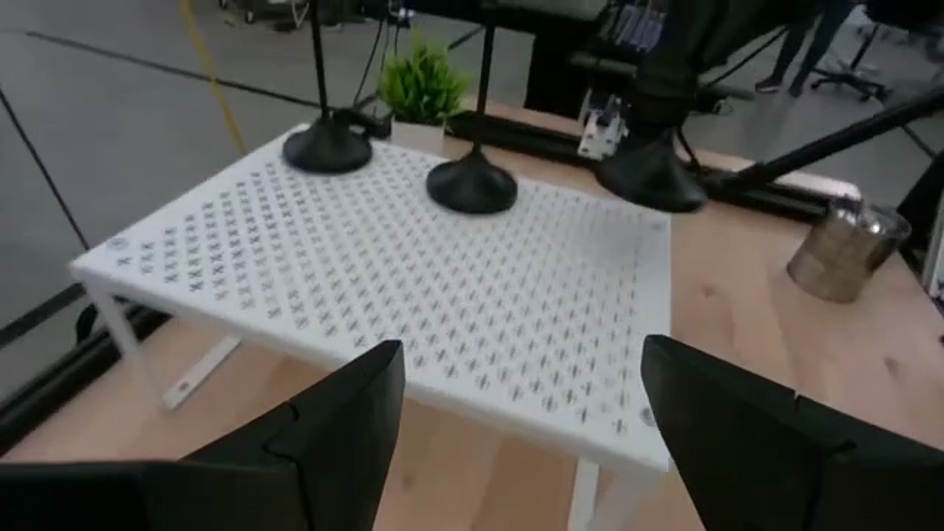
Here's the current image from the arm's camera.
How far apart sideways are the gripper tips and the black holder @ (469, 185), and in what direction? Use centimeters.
1.5 cm to the left.
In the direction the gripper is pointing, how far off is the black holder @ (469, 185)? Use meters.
Around 0.239 m to go.
